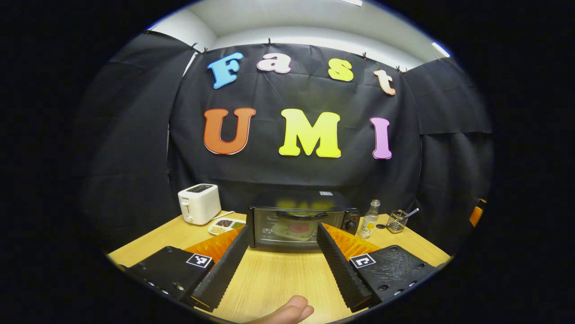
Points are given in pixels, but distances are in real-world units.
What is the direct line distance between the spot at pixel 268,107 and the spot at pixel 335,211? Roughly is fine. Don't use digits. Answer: Sixty-five centimetres
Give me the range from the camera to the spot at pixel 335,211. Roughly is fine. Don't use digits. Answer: Thirty-five centimetres
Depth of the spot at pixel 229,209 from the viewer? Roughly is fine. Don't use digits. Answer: Seventy-one centimetres
